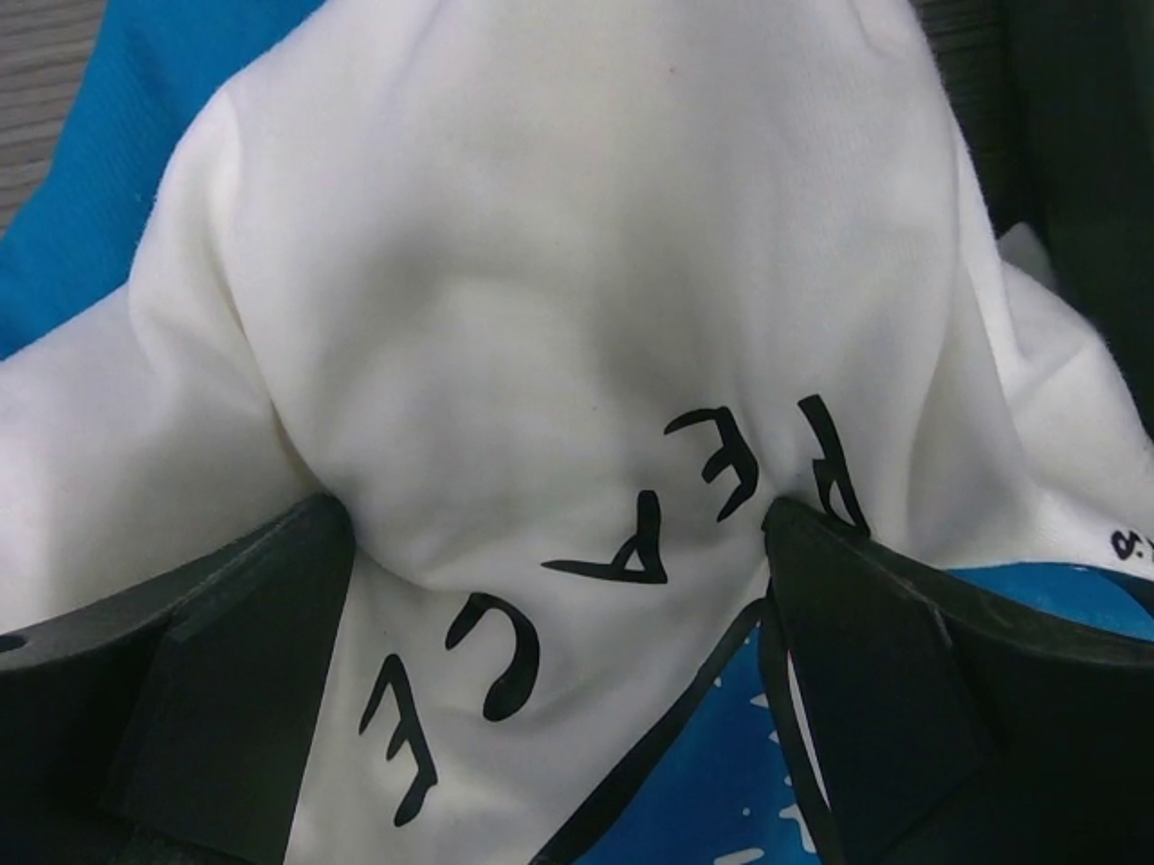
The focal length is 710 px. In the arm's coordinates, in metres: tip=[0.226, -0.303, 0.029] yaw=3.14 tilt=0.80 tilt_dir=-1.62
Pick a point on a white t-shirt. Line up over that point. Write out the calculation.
White t-shirt: at (487, 262)
Going straight down, the gripper lands at: (562, 523)
Offset right in the image ≈ -0.013 m
Offset up in the image ≈ 0.049 m
Image right, in the arm's axes = (cos(yaw), sin(yaw)) = (cos(3.14), sin(3.14)) = (-1.000, 0.002)
Image up, in the arm's axes = (-sin(yaw), cos(yaw)) = (-0.002, -1.000)
Move = offset right × image right + offset up × image up = -0.013 × (-1.000, 0.002) + 0.049 × (-0.002, -1.000) = (0.013, -0.049) m
Goal = tip + move = (0.226, -0.303) + (0.013, -0.049) = (0.239, -0.352) m
Distance to move = √(0.013² + (-0.049)²) = 0.051 m
Lined up before moving (within 0.02 m)? 0.051 ≥ 0.02, so no
